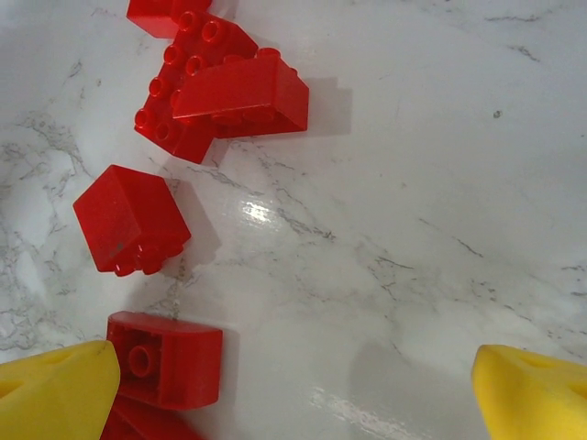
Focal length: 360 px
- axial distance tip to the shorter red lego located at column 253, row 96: 6.9 centimeters.
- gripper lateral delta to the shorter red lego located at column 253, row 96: 1.6 centimeters to the left.
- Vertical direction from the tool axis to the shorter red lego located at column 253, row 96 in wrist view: Up.
